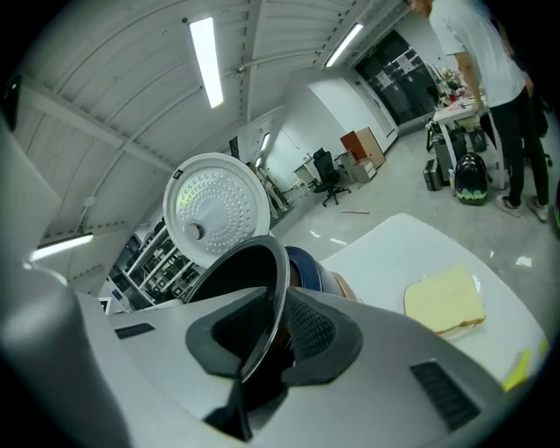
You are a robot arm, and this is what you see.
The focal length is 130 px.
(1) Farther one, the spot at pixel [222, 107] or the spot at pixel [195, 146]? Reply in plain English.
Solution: Probably the spot at pixel [195, 146].
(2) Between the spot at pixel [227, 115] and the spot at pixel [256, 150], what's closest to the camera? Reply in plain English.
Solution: Going with the spot at pixel [227, 115].
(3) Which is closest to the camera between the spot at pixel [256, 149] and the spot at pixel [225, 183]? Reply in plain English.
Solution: That's the spot at pixel [225, 183].
